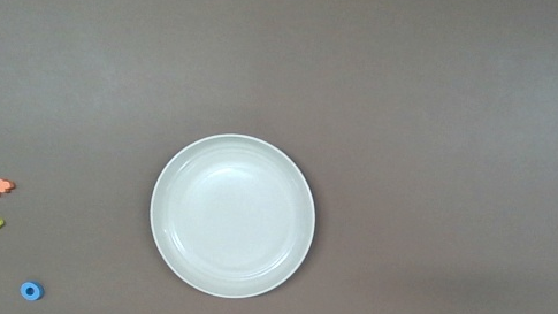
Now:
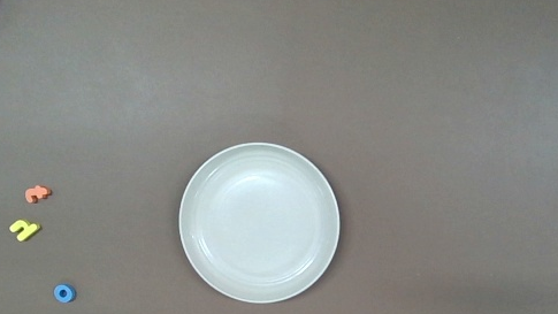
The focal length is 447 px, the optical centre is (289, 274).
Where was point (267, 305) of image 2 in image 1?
[243, 300]
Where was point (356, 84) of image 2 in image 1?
[329, 74]
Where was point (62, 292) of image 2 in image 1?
[29, 290]
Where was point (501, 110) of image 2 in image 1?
[474, 102]
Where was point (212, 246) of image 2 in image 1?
[185, 241]
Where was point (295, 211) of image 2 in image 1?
[269, 204]
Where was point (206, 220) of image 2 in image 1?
[178, 214]
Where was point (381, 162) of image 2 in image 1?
[356, 154]
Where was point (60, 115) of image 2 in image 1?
[22, 105]
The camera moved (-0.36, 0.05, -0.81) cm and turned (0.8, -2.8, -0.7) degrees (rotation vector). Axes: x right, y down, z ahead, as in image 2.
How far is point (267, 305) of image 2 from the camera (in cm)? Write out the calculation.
In image 1: (243, 300)
Lens distortion: small
Corrected for the turn = (243, 300) rotated by (-0.8, 2.8, 0.7) degrees = (265, 306)
Parallax in x = 265 - 267 = -2 px, too small to triangulate
Depth ≈ 60.1 cm
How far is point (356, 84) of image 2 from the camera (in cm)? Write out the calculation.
In image 1: (329, 74)
Lens distortion: small
Corrected for the turn = (329, 74) rotated by (-0.8, 2.8, 0.7) degrees = (353, 81)
Parallax in x = 353 - 356 = -3 px, too small to triangulate
Depth ≈ 53.0 cm
